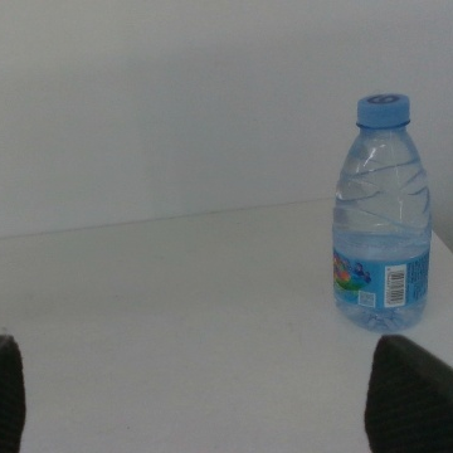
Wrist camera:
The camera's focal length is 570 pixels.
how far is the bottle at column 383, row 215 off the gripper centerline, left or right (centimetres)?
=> 14 cm to the right
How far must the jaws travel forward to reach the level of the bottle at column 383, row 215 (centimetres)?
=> About 26 cm
